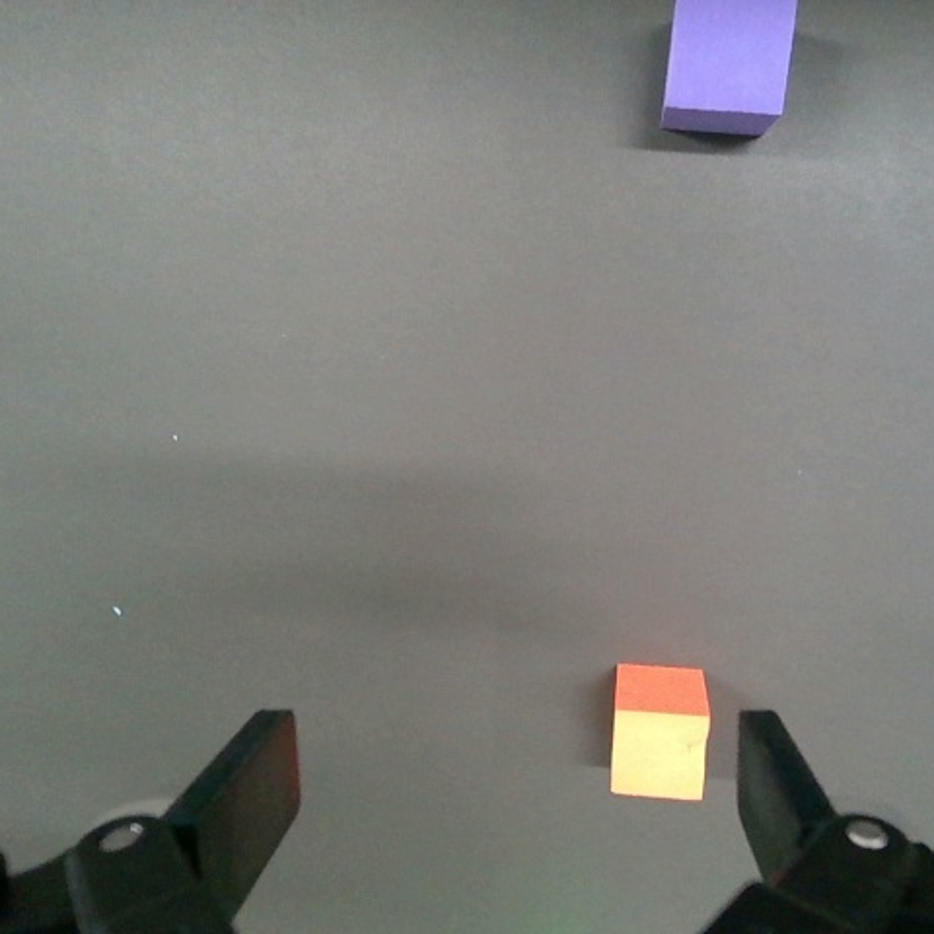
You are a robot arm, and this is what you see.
Which direction in the image, down or up, should the orange block located at (x=660, y=728) be moved toward the purple block located at (x=730, y=49)?
Options: down | up
=> up
Left or right: in which direction does the purple block located at (x=730, y=49) need to move to be horizontally centred, with the camera kept still?
Options: left | right
=> left
With fingers that open to 3 cm, is the orange block located at (x=660, y=728) too wide for the gripper to close around it?
Options: Yes | No
=> Yes
